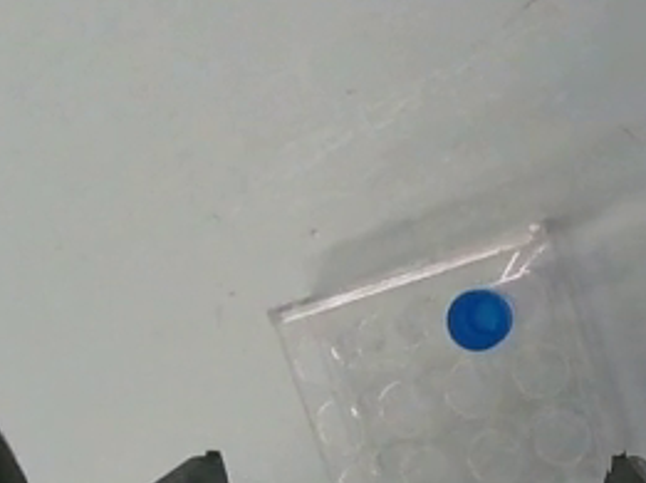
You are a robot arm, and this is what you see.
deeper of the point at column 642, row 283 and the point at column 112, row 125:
the point at column 112, row 125
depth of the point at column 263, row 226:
304 mm
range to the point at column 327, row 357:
299 mm
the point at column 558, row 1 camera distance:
272 mm
